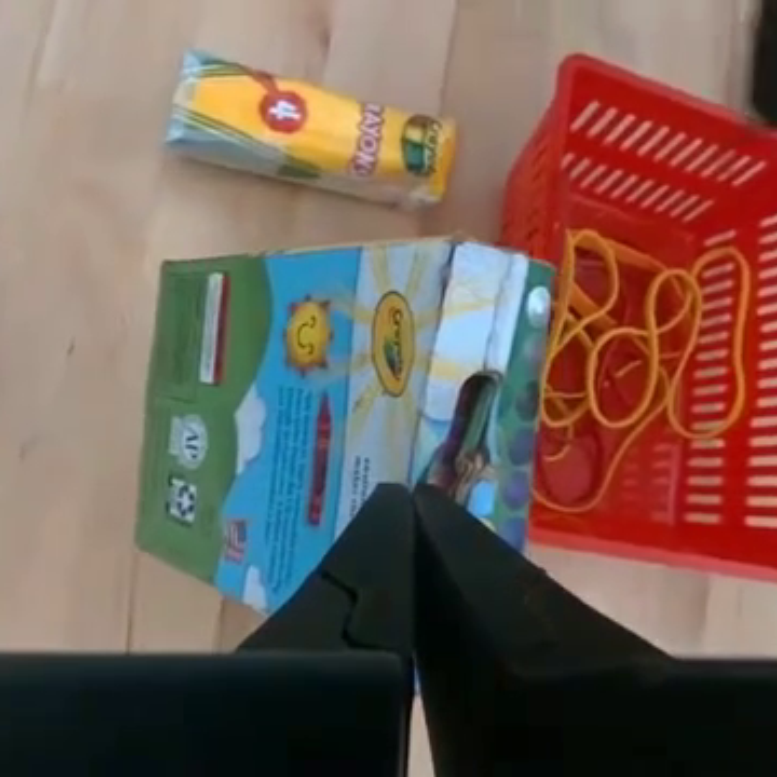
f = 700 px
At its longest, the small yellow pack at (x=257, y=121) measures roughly 9cm.
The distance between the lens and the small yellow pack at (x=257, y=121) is 22cm.
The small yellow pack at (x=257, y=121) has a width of 3cm.
